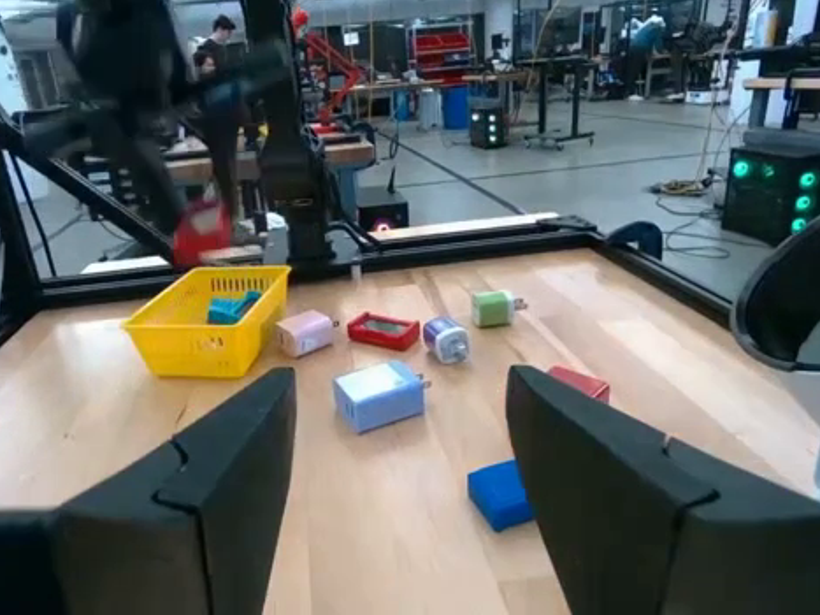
Need to know how long the pale blue block at <378, 392> is before moving on. 0.065 m.
